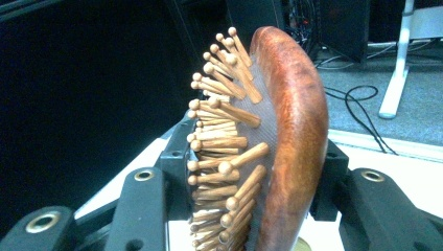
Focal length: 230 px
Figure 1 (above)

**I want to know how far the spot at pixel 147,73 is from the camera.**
115 cm

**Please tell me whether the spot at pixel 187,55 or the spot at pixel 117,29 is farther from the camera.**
the spot at pixel 187,55

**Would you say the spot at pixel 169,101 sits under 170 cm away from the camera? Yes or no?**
yes

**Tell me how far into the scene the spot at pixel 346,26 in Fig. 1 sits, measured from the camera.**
145 cm

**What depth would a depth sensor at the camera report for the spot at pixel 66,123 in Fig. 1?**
91 cm

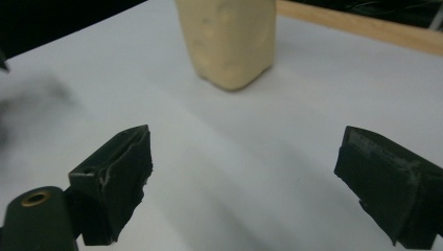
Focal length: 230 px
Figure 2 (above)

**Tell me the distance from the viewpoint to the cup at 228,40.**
21 cm

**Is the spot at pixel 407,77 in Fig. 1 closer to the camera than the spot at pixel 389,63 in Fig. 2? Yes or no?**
no

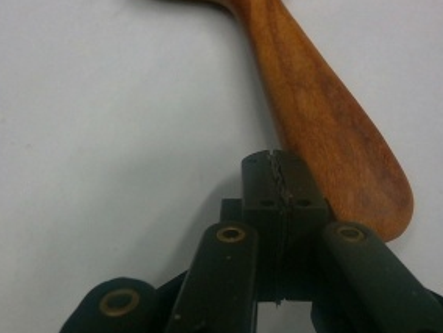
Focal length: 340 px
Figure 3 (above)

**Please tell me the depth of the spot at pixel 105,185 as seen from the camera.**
12 cm

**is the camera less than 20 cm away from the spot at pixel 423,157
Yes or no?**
yes

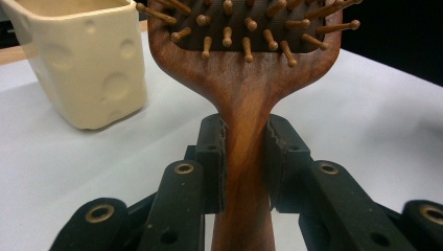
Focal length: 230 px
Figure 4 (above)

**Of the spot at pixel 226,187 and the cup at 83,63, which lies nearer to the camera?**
the spot at pixel 226,187

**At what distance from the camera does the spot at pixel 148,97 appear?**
28 cm

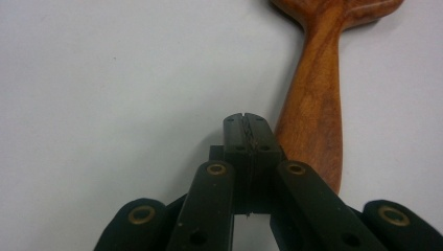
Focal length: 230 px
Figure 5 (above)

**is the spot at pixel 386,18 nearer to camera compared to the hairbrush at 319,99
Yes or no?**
no

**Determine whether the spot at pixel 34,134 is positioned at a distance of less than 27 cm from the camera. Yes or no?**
yes

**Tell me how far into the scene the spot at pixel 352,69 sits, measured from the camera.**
13 cm

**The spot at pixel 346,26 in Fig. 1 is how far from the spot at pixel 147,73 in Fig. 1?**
128 cm

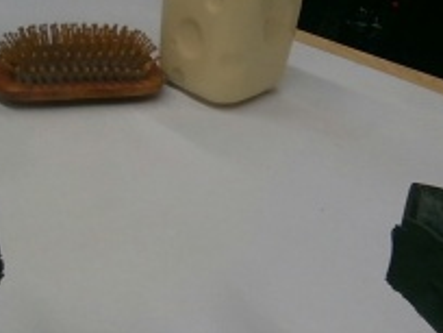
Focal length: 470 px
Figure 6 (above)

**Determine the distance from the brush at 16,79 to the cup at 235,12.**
16 cm

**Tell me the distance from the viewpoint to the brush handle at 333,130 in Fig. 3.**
10 cm

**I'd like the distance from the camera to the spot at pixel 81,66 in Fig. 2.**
35 cm

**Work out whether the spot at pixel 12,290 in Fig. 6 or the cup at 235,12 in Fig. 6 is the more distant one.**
the cup at 235,12 in Fig. 6

